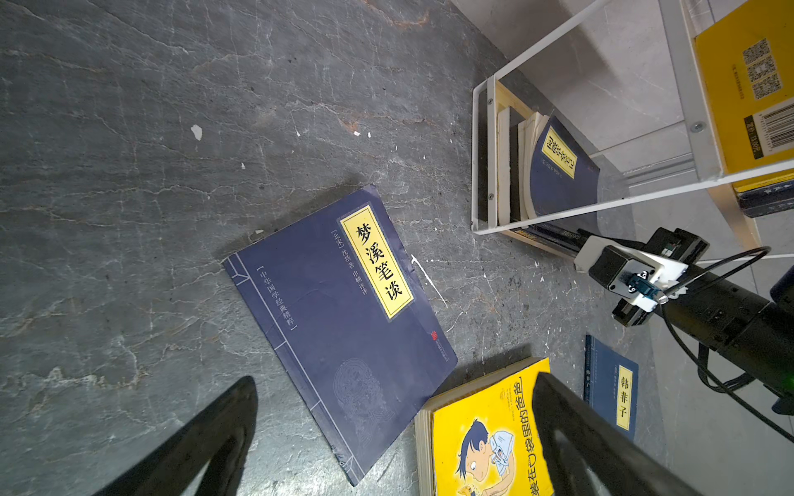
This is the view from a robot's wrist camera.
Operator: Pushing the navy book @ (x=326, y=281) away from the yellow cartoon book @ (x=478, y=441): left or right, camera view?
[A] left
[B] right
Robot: A
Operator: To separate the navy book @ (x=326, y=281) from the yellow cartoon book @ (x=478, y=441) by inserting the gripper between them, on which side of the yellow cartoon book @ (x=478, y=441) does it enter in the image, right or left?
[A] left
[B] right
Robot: A
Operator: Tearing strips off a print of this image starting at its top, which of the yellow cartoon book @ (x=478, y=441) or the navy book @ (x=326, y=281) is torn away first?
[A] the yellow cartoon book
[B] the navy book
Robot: B
